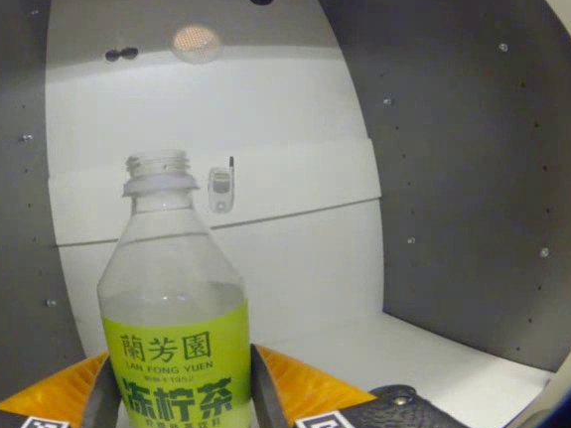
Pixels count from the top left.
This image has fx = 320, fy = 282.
1. How distant is the bottle located at (177, 339) from the spot at (139, 71)?
Options: 0.204 metres | 0.337 metres | 0.123 metres | 0.556 metres
0.337 metres
2. In terms of depth, which comes first from the camera: the bottle located at (177, 339) or the spot at (255, 12)?
Options: the bottle located at (177, 339) | the spot at (255, 12)
the bottle located at (177, 339)
3. What distance is the spot at (253, 140) from the camera at?
Options: 0.760 metres | 0.075 metres | 0.351 metres | 0.162 metres
0.351 metres
4. Give me the range from the camera to the spot at (71, 94).
Options: 0.757 metres | 0.537 metres | 0.380 metres | 0.270 metres
0.270 metres
